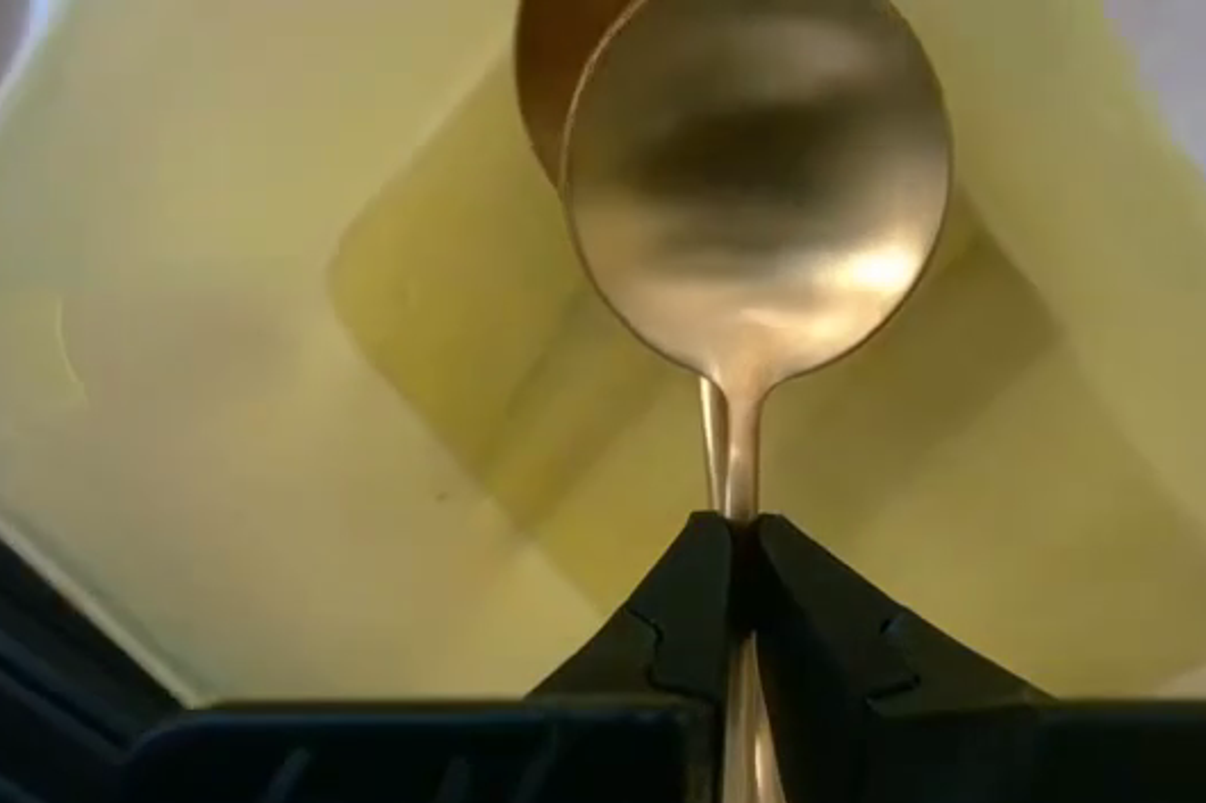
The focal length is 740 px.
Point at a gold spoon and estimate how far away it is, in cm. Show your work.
Location: (754, 158)
Edge pixels: (612, 307), (945, 123)
Span in the image = sqrt((945 - 612)**2 + (307 - 123)**2) = 380 px
Actual span ~ 4.9 cm
Depth = focal length * actual span / span in the image = 740 * 4.9 / 380 = 9.5 cm
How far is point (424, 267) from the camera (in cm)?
14.0
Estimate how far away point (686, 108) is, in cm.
9.4
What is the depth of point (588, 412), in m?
0.14
